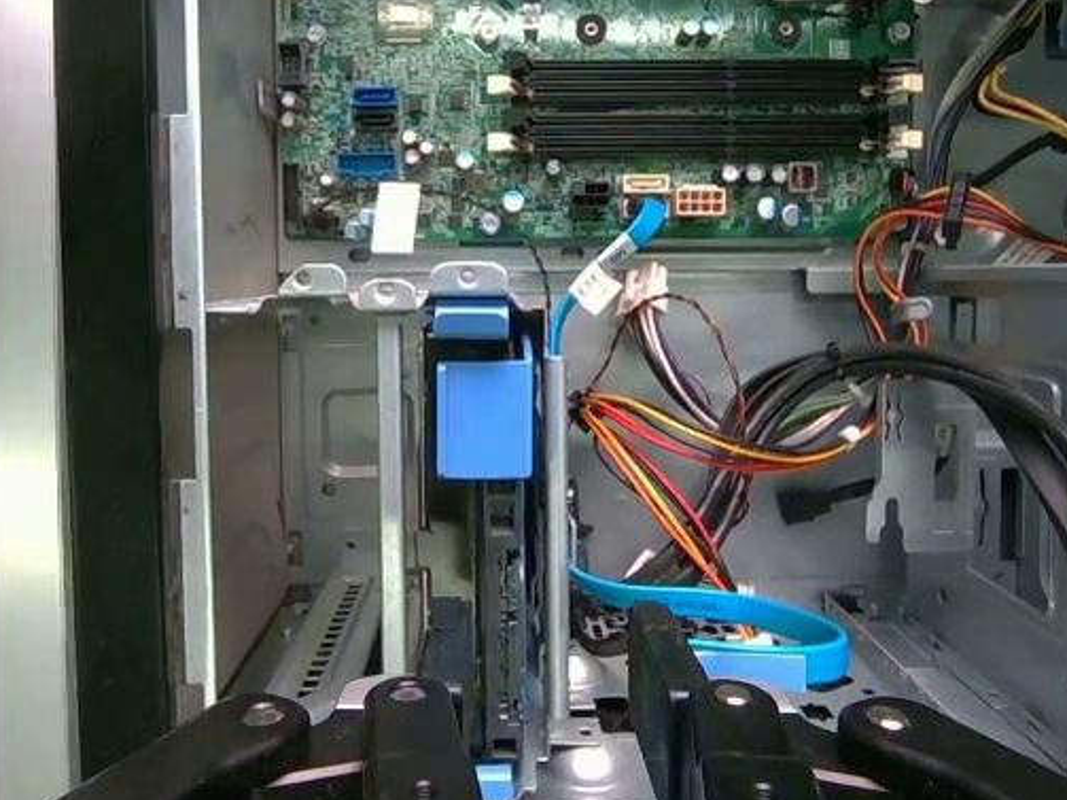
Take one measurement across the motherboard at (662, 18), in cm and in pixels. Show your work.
True size ≈ 24.3 cm
Opposite edges: (278, 18), (915, 18)
Size in pixels = 915 - 278 = 637 px
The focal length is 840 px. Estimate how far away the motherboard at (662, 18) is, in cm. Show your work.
Depth = focal length · true size / size in pixels = 840 · 24.3 / 637 = 32.0 cm
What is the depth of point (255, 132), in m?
0.300
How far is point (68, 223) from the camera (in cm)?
16.7
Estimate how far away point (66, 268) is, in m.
0.167
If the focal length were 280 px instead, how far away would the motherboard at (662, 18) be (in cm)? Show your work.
Depth = focal length · true size / size in pixels = 280 · 24.3 / 637 = 10.7 cm
